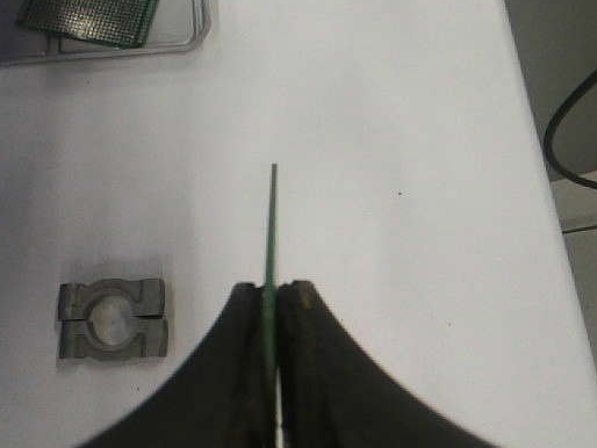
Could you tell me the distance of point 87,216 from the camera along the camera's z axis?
309 mm

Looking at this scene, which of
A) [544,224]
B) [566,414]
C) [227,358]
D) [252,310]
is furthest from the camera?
[544,224]

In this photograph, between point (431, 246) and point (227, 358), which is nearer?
point (227, 358)

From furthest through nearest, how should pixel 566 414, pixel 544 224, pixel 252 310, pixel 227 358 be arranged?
pixel 544 224 > pixel 566 414 > pixel 252 310 > pixel 227 358

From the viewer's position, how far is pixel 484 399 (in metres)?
0.294

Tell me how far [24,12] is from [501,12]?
0.936 ft

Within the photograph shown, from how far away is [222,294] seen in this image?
0.990 ft

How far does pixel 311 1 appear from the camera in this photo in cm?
34.2

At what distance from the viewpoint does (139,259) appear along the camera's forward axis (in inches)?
11.98

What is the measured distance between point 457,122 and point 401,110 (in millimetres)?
32

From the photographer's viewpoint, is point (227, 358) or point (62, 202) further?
point (62, 202)

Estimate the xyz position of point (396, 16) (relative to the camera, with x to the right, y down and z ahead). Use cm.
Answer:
(5.9, -12.5, 34.0)

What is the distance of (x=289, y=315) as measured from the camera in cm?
10.5

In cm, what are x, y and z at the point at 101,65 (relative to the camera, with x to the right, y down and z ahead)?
(-11.6, -9.4, 32.8)

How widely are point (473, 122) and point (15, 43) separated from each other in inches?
10.68

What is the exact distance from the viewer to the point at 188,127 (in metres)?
0.322

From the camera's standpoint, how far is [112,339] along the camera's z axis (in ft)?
0.954

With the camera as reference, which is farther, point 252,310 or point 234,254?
point 234,254

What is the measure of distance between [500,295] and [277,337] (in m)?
0.225

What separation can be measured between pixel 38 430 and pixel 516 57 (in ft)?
1.076

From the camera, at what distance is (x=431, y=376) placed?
0.296 m

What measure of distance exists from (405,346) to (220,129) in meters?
0.155

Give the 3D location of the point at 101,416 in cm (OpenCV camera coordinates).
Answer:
(-9.8, 9.5, 28.7)
